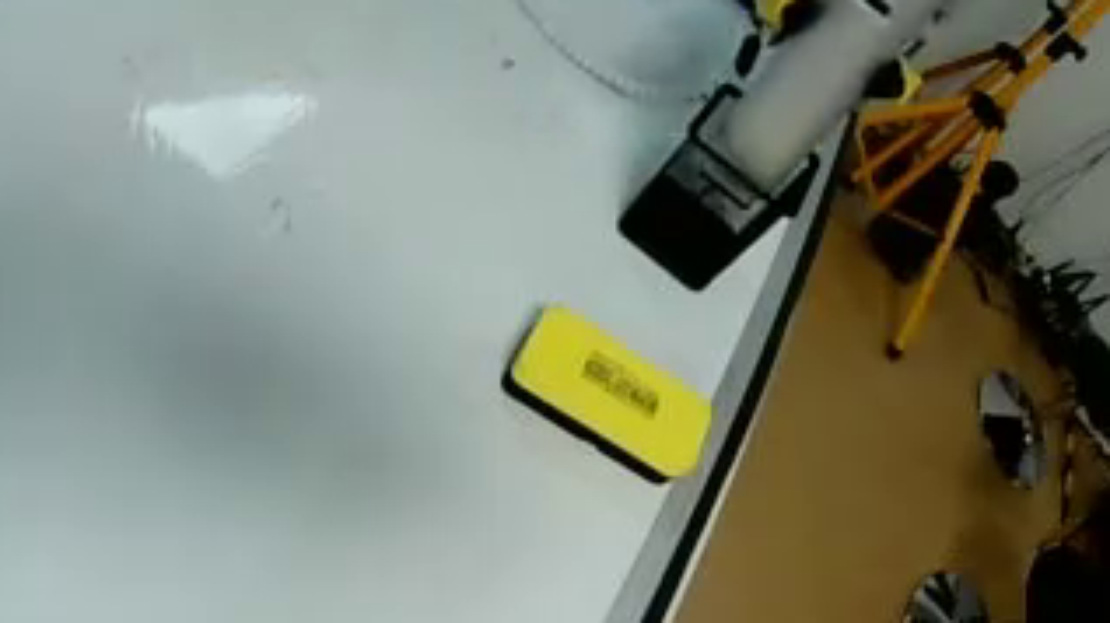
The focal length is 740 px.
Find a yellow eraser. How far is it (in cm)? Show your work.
Position in the image: (642, 414)
Edges: (526, 343), (698, 451)
Size in the image = √((698 - 526)² + (451 - 343)²) = 203 px
Physical size ≈ 10.9 cm
Distance = focal length × physical size / size in the image = 740 × 10.9 / 203 = 39.7 cm
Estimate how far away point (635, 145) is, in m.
0.512
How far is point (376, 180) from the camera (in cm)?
41.5
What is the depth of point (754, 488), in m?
1.435
